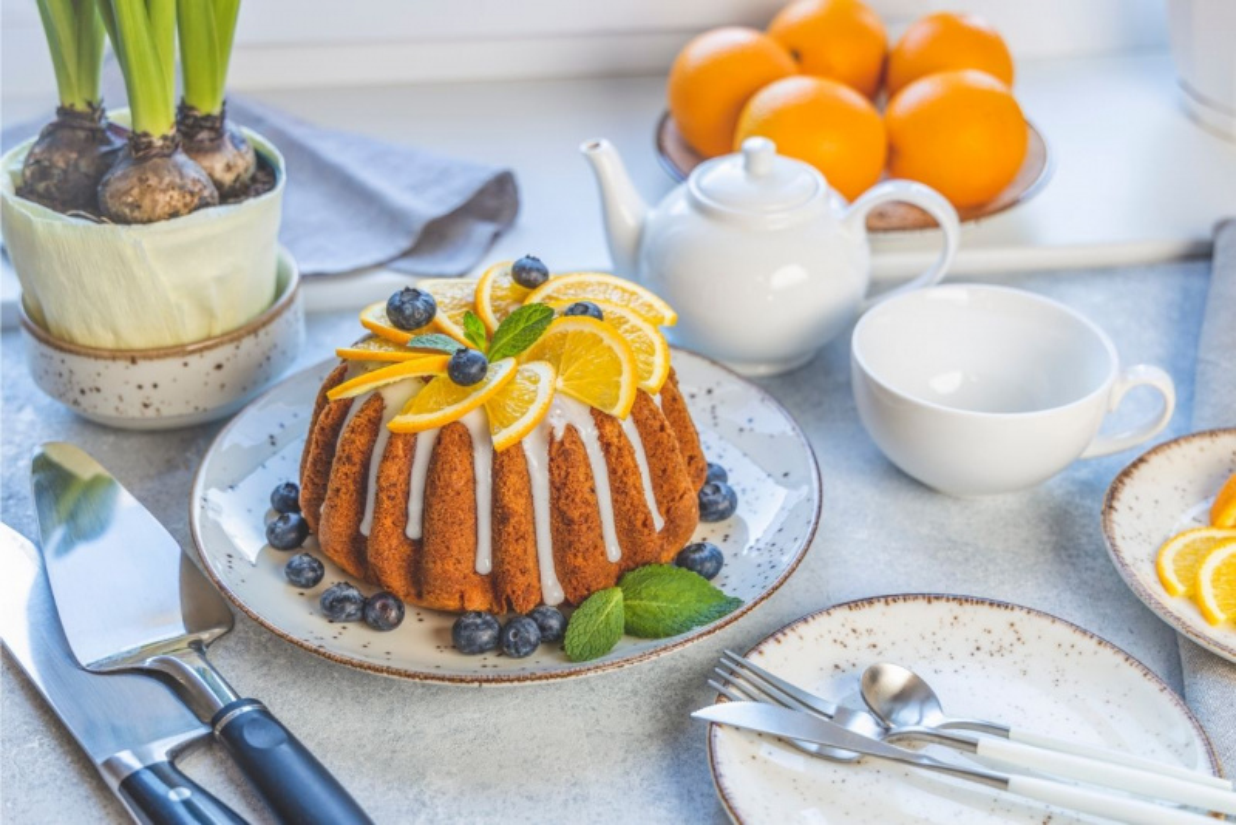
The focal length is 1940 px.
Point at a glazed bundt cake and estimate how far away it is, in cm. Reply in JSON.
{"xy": [488, 470], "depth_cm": 75.2}
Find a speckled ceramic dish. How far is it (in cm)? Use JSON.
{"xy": [427, 634], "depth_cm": 75.7}
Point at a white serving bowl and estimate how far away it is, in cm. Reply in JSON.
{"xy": [172, 368], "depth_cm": 85.3}
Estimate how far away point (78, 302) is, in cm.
83.7
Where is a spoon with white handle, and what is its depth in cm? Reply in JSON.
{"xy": [929, 714], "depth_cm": 71.1}
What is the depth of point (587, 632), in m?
0.738
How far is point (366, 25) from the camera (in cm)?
118.2
